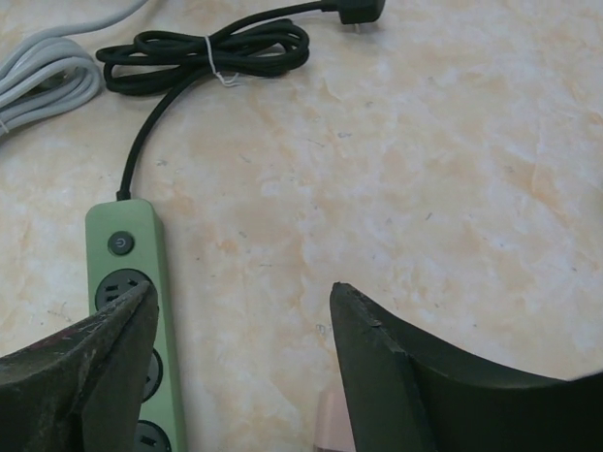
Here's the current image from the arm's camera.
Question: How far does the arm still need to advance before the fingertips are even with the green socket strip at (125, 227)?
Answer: 3.9 inches

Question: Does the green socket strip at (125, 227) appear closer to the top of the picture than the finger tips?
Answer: Yep

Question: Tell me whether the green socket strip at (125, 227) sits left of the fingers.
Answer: Yep

